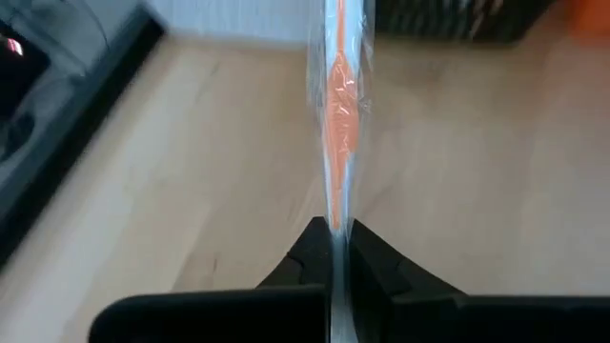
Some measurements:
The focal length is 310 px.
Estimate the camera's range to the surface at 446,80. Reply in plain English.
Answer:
The surface at 446,80 lies at roughly 15.7 cm from the camera.
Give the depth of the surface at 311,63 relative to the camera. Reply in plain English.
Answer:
The surface at 311,63 has a depth from the camera of 18.3 cm.
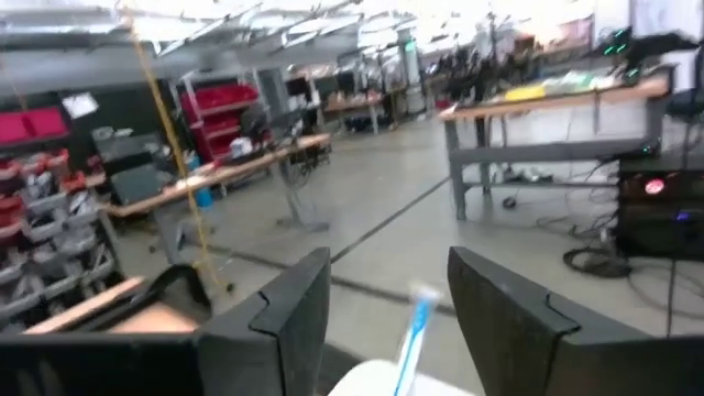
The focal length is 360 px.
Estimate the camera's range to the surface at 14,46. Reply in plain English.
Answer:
The surface at 14,46 lies at roughly 377.6 cm from the camera.
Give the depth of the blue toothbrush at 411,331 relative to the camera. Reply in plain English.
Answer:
The blue toothbrush at 411,331 has a depth from the camera of 27.7 cm.
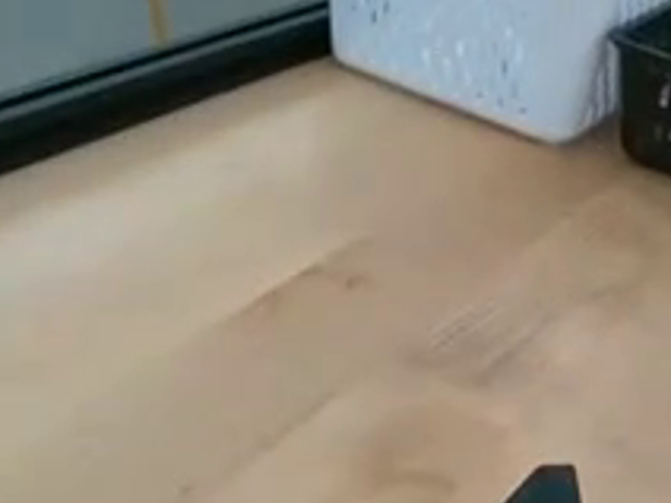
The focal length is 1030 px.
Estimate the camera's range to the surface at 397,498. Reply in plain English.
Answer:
The surface at 397,498 lies at roughly 25.6 cm from the camera.
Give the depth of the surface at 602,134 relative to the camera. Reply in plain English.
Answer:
The surface at 602,134 has a depth from the camera of 44.7 cm.
